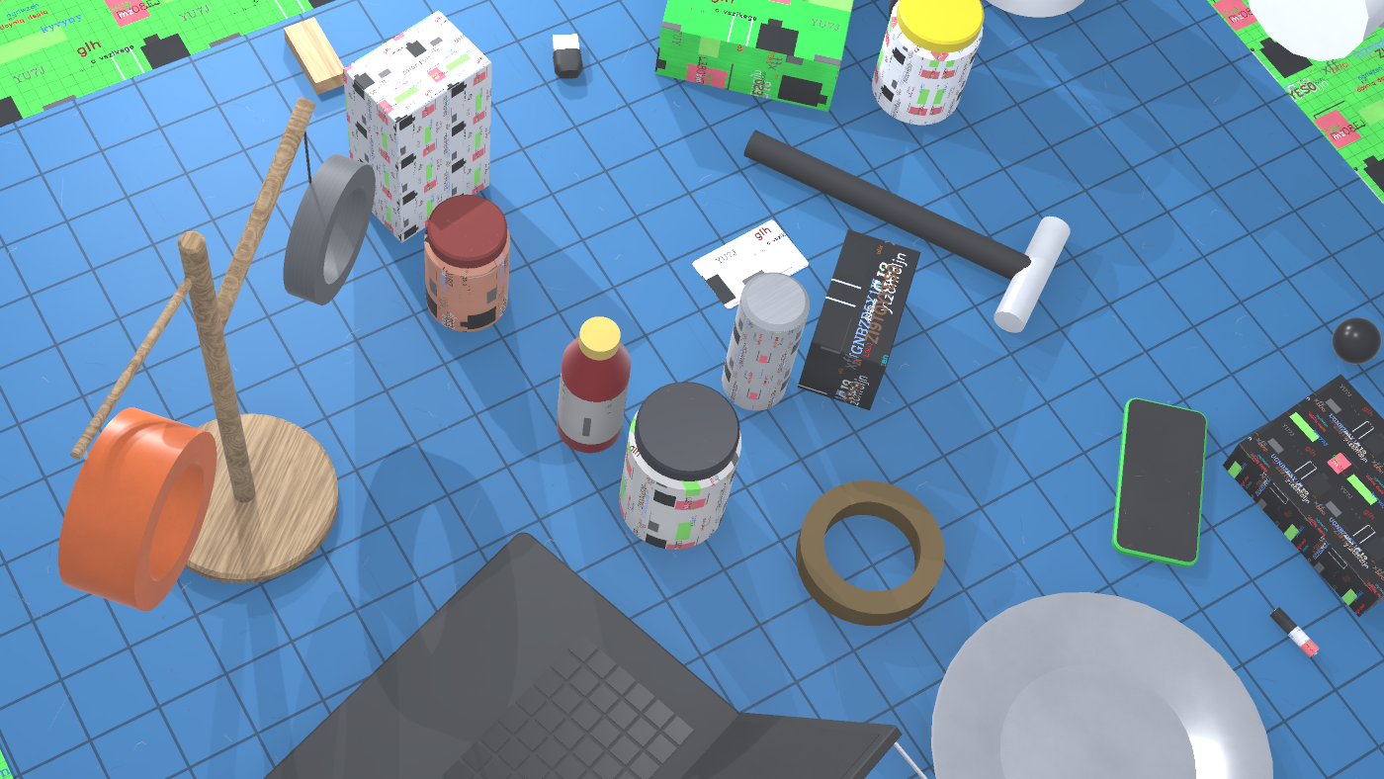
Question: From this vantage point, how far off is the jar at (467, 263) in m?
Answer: It's roughly 1.54 metres from the lens.

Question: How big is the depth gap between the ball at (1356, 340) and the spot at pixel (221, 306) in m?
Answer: Looks like 0.36 metres.

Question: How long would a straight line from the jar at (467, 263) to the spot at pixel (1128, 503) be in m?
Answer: They're about 0.56 metres apart.

